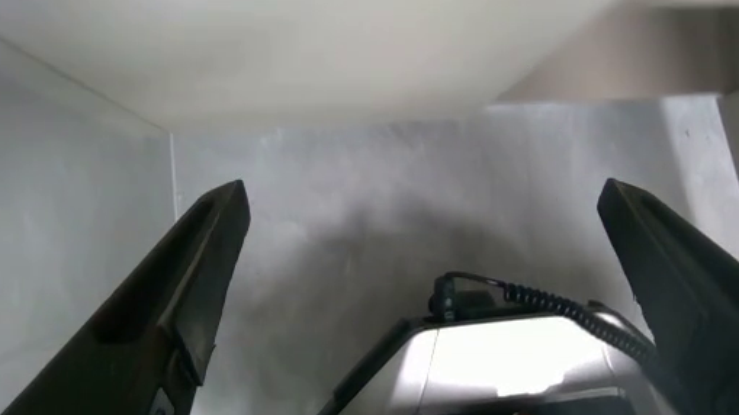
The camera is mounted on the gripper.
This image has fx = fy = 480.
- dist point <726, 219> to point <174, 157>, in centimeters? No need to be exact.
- 89 cm
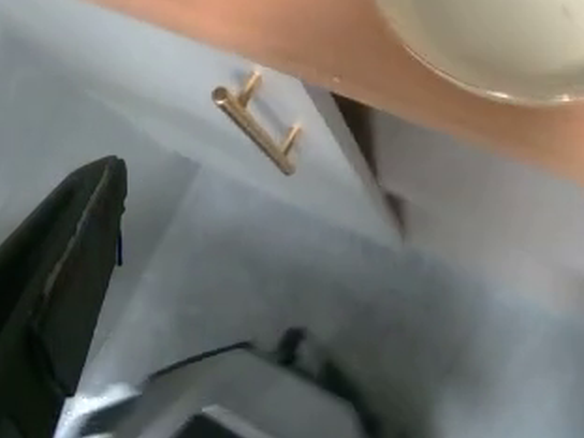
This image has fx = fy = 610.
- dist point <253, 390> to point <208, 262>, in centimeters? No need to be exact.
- 32 cm
